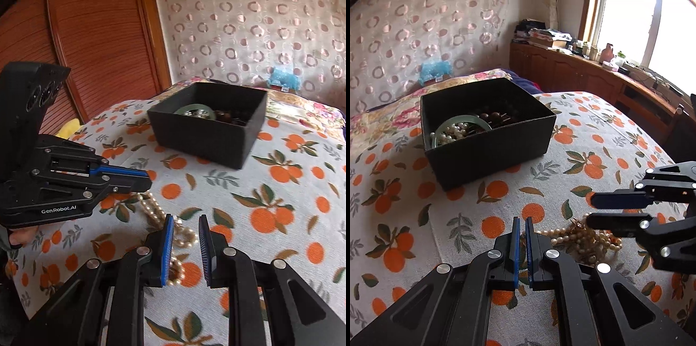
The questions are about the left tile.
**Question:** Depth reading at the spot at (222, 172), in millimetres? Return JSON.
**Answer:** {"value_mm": 177}

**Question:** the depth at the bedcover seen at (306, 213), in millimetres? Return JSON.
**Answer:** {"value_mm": 117}

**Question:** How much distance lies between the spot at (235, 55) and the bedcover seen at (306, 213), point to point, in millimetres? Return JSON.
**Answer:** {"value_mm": 1997}

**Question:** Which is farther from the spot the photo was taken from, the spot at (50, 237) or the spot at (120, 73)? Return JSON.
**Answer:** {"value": "spot at (120, 73)"}

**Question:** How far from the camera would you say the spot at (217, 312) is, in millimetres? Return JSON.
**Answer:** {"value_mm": 84}

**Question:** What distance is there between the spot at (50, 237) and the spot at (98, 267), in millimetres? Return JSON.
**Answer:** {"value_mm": 166}

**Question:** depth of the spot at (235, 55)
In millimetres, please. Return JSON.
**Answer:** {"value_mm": 1427}

